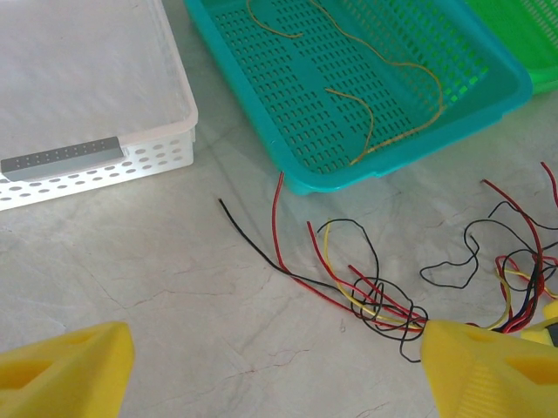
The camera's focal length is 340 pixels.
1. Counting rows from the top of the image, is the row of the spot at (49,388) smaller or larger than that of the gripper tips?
Larger.
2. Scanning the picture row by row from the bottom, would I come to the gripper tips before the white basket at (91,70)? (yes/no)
Yes.
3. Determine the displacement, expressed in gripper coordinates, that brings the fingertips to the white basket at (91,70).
Left 20.0 centimetres, then up 4.7 centimetres, then forward 33.4 centimetres.
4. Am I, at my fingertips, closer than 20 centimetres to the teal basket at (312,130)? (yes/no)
No.
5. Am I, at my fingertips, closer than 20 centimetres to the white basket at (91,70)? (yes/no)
No.
